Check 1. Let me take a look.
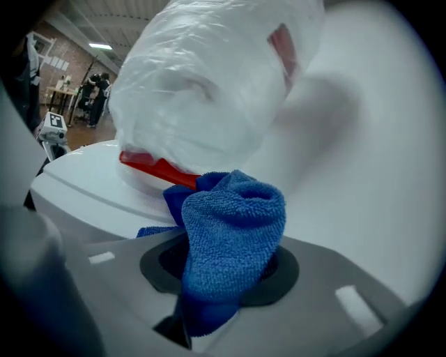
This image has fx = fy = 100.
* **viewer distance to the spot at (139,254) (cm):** 4.3
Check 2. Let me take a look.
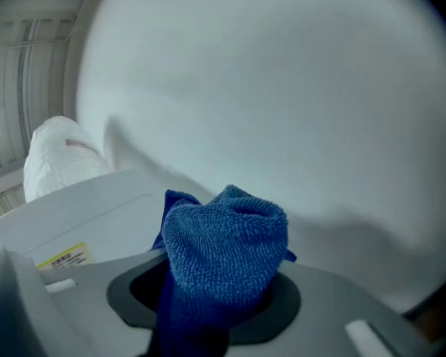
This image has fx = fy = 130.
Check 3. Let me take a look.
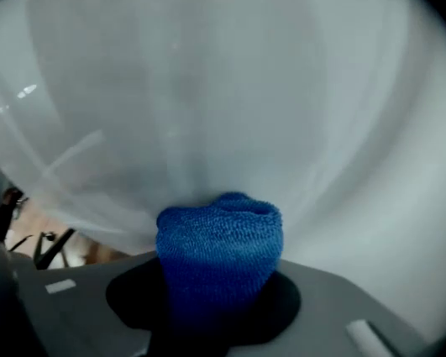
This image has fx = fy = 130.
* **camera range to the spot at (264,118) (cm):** 7.6
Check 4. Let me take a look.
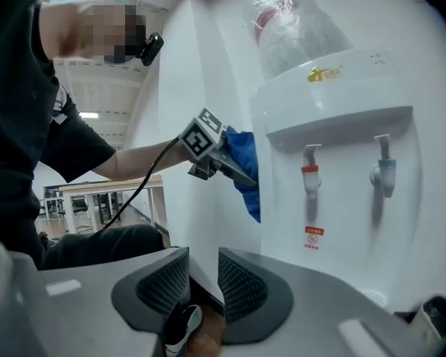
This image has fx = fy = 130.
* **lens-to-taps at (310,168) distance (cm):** 15.7
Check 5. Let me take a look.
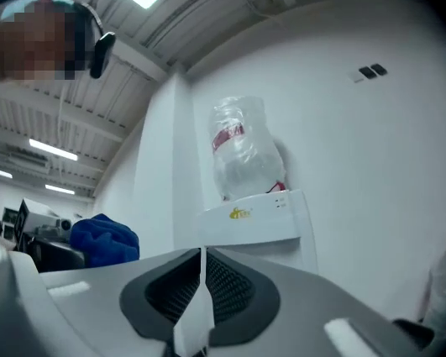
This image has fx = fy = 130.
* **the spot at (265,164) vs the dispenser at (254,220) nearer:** dispenser at (254,220)
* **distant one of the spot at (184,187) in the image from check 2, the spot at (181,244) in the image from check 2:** spot at (184,187) in the image from check 2
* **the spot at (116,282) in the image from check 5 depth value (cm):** 3.8
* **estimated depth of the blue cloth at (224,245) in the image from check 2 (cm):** 6.3
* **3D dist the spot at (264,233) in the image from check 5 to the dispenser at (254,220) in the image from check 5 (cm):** 3.4
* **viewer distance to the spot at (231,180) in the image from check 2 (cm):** 17.0
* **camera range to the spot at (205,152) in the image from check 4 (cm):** 24.6
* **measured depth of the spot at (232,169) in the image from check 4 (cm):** 26.4
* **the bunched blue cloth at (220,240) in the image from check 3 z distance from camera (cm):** 6.2
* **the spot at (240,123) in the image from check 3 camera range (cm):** 7.5
